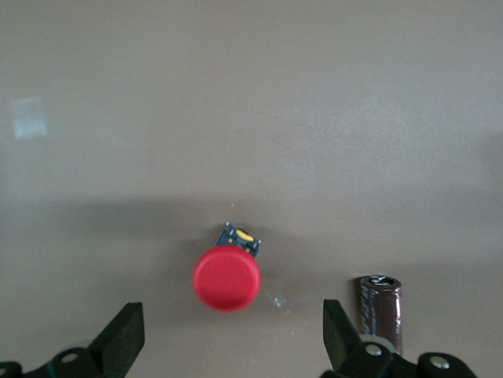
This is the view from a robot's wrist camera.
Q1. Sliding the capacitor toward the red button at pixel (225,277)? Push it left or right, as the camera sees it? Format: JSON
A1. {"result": "left"}

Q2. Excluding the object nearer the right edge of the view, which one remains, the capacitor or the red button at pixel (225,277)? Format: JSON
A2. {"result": "the red button"}

